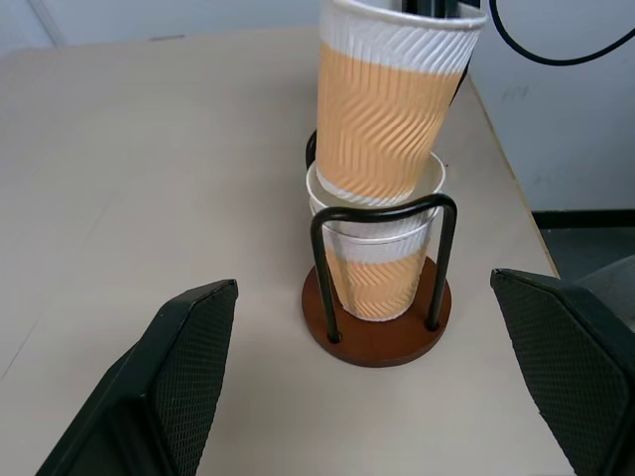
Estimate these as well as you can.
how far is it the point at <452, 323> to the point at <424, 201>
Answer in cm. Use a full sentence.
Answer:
A string stretched from the point at <452, 323> to the point at <424, 201> would measure 12.4 cm.
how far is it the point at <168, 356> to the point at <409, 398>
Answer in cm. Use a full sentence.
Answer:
A string stretched from the point at <168, 356> to the point at <409, 398> would measure 19.9 cm.
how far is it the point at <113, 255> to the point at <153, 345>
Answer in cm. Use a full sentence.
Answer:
A string stretched from the point at <113, 255> to the point at <153, 345> would measure 29.6 cm.
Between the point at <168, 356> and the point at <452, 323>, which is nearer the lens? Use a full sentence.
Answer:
Measured from the camera, the closer of the point at <452, 323> and the point at <168, 356> is the point at <168, 356>.
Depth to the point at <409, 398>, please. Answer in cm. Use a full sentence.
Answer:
In this image, the depth of the point at <409, 398> is roughly 23.3 cm.
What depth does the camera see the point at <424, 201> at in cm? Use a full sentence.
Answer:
Seen from the camera, the point at <424, 201> lies at a depth of 16.9 cm.
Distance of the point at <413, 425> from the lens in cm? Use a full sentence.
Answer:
In camera coordinates, the point at <413, 425> has a depth of 22.2 cm.
